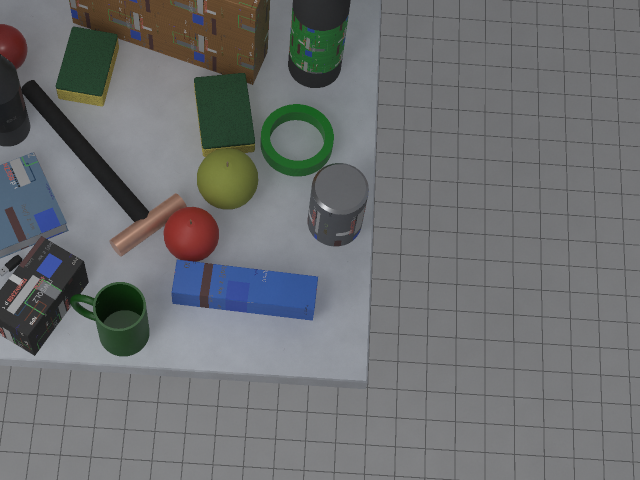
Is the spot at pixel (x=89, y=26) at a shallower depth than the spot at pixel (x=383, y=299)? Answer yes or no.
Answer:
yes
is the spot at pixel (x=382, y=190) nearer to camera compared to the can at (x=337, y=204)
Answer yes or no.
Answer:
no
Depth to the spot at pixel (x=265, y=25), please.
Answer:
~1.95 m
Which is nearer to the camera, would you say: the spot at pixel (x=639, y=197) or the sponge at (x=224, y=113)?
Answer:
the sponge at (x=224, y=113)
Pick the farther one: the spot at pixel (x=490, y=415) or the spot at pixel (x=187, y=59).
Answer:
the spot at pixel (x=490, y=415)
